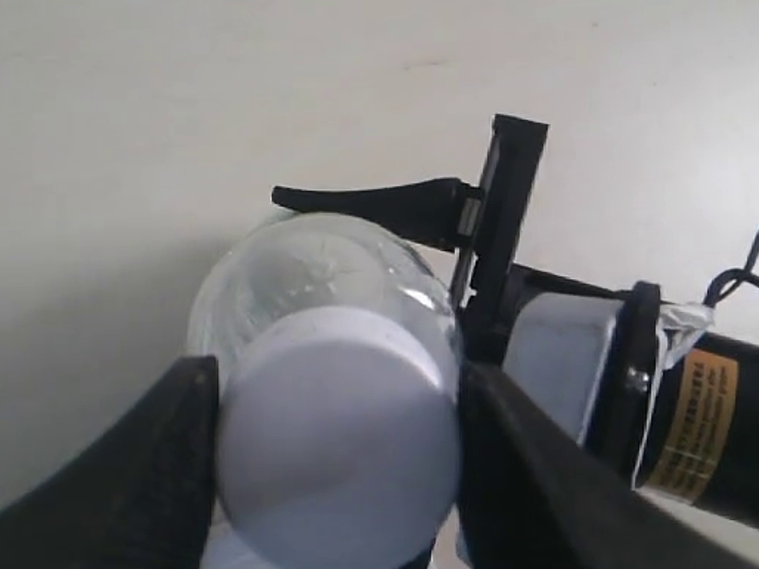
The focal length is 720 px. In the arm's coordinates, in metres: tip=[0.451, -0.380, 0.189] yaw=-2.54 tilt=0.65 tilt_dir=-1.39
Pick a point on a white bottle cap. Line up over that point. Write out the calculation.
White bottle cap: pixel (340, 438)
Where the gripper would land: (196, 398)
Gap right in the picture: about -0.008 m, after correcting for the viewing angle (in raw pixels, the point is right of the landing spot)
Gap up in the picture: about -0.002 m
Picture right, in the arm's axes = (cos(yaw), sin(yaw)) = (cos(-2.54), sin(-2.54)) = (-0.824, -0.566)
Picture up, in the arm's axes = (-sin(yaw), cos(yaw)) = (0.566, -0.824)
Move = gap right * picture right + gap up * picture up = -0.008 * (-0.824, -0.566) + (-0.002) * (0.566, -0.824) = (0.005, 0.006) m
Goal = tip + move = (0.451, -0.380) + (0.005, 0.006) = (0.456, -0.374) m
Distance to move = sqrt(0.005^2 + 0.006^2) = 0.008 m
Lined up to begin with (within 0.02 m)? 0.008 < 0.02, so yes
